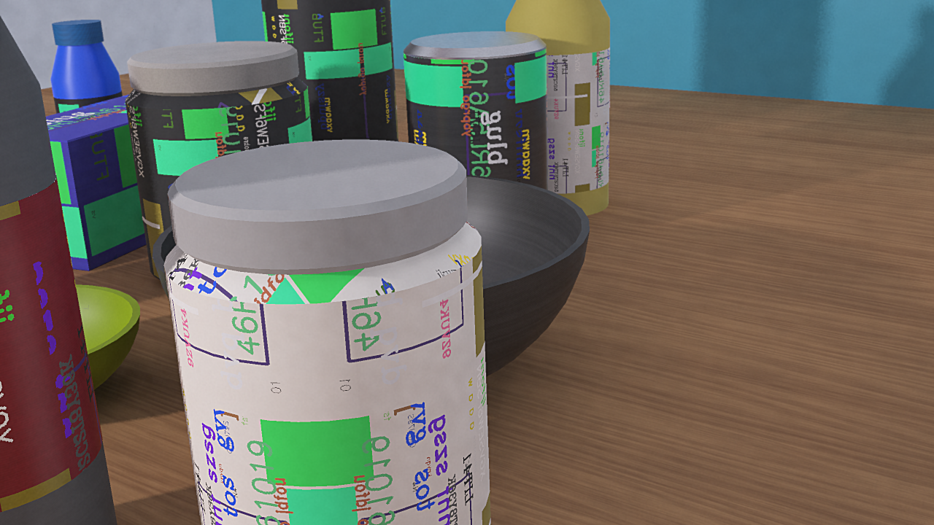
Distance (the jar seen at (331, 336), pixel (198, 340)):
1.4 inches
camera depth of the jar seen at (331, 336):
9.0 inches
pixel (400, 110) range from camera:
36.8 inches
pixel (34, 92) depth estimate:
9.7 inches
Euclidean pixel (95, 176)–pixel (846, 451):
15.5 inches
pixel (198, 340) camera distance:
9.4 inches
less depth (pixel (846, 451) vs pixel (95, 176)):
Pixel (846, 451)
